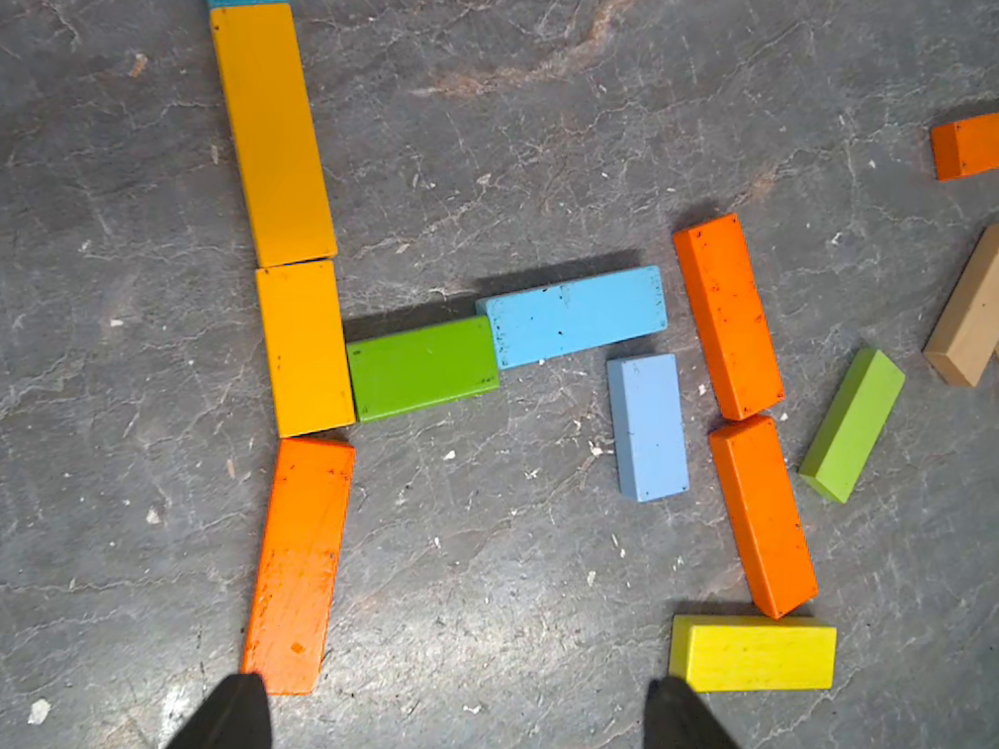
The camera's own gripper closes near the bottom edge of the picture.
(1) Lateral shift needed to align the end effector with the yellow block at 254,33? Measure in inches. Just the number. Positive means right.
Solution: -2.8
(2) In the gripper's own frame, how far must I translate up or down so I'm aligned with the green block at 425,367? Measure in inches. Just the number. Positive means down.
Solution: 1.6
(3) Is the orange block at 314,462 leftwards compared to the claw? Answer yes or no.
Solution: yes
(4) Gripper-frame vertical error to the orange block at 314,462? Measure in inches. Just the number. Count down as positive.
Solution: 2.5
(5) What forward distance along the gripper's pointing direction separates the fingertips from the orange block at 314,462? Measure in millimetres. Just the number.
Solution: 142
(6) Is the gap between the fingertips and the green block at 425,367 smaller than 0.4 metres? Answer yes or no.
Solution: yes
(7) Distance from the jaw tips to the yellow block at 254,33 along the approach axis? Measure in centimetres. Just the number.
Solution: 20.4
